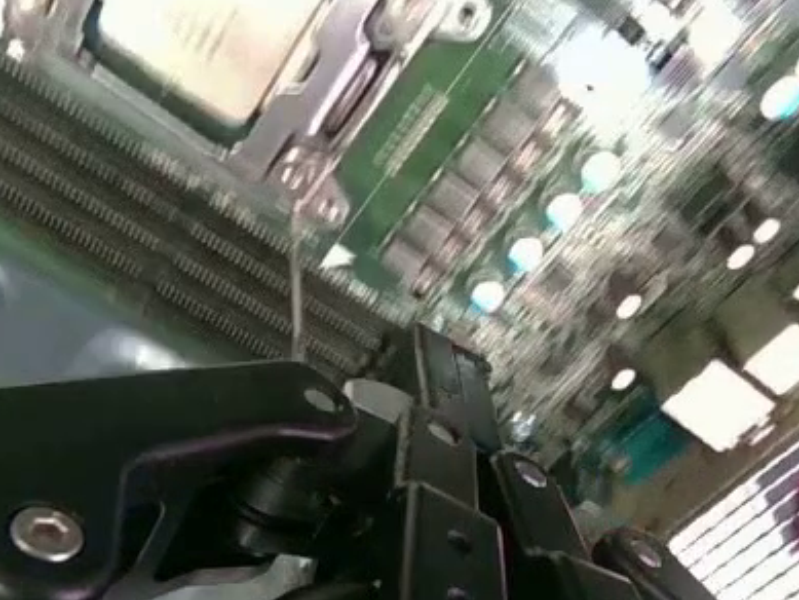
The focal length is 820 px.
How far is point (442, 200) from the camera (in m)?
0.198
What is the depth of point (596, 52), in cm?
18.3
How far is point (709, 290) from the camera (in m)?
0.214
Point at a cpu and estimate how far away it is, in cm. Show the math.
Pixel: (212, 7)
Opposite edges: (101, 30), (311, 30)
Span in the image = 311 - 101 = 210 px
True span: about 4.7 cm
Distance = focal length * true span / span in the image = 820 * 4.7 / 210 = 18.4 cm
